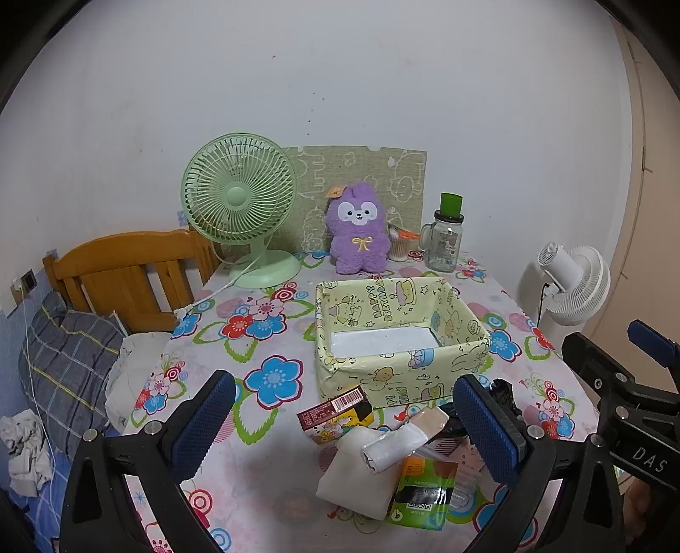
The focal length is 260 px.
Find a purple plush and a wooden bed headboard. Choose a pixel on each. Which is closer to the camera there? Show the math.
Purple plush: at (359, 227), depth ≈ 56.5 cm
Wooden bed headboard: at (127, 272), depth ≈ 64.4 cm
Comparison: 56.5 < 64.4
Answer: purple plush
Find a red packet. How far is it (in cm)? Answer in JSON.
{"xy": [334, 408], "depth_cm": 24.2}
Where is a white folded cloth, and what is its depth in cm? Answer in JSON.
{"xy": [357, 472], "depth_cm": 21.0}
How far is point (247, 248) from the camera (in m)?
0.687
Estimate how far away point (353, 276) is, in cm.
58.9
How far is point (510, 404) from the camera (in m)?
0.223
